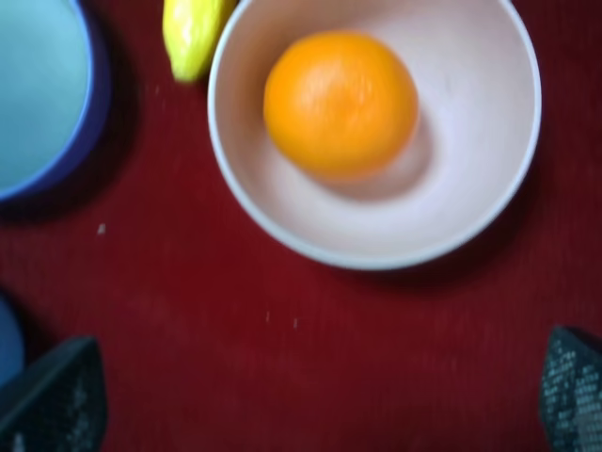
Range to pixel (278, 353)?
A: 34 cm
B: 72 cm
A: 34 cm
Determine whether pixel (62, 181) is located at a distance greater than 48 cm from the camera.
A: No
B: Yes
A: No
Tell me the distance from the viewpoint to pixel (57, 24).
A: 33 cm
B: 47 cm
A: 33 cm
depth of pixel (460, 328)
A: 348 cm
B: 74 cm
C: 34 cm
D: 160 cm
C: 34 cm
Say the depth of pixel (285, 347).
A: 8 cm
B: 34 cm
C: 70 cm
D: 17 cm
B: 34 cm
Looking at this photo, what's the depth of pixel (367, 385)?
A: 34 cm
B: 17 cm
A: 34 cm
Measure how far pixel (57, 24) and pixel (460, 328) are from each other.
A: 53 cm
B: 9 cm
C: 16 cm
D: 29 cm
D: 29 cm
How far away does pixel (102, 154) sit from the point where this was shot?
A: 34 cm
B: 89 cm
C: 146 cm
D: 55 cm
A: 34 cm
